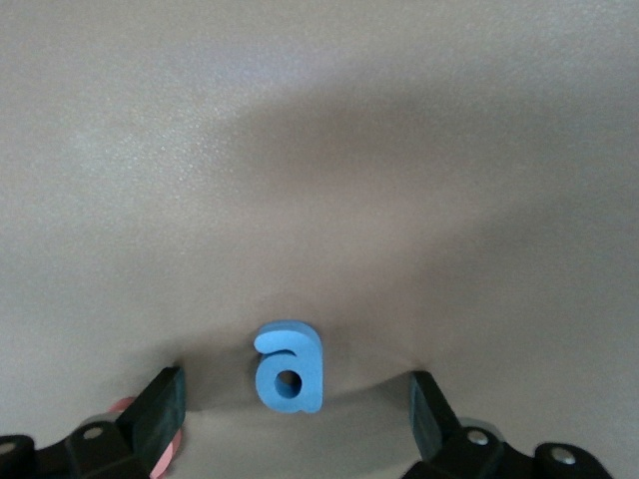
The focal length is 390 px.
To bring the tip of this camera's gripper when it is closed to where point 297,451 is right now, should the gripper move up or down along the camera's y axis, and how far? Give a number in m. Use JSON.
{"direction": "down", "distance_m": 0.020}

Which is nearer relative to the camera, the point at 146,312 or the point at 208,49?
the point at 208,49

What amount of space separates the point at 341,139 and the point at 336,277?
0.046m

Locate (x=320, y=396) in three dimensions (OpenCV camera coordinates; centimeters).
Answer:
(-0.1, 5.5, 13.9)

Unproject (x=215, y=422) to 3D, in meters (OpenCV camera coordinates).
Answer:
(-0.042, 0.070, 0.150)

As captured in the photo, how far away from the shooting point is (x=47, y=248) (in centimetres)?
13.4

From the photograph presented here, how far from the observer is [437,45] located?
0.114 m

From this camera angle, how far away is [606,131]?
11.9 cm

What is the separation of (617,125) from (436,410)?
0.105 m

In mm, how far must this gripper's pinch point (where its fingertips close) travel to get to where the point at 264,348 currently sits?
40

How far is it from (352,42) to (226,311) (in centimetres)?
9.8

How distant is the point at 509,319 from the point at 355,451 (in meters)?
0.078

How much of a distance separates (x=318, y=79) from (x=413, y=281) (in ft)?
0.239

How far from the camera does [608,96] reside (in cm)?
11.7

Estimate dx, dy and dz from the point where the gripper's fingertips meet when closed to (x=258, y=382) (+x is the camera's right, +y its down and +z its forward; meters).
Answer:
(-0.013, -0.013, -0.027)

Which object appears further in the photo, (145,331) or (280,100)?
(145,331)

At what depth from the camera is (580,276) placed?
0.131 metres

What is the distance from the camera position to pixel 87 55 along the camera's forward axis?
0.386ft

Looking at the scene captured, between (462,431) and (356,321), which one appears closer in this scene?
(462,431)

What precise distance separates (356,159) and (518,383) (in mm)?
102

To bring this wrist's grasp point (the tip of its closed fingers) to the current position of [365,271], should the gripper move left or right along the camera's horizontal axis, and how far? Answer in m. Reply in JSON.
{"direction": "right", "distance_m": 0.025}

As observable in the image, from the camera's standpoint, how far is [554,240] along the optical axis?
128mm

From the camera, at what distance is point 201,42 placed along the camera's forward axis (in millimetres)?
116

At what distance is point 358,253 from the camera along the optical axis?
0.430 feet

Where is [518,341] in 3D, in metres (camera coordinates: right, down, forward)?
(0.070, 0.035, 0.138)
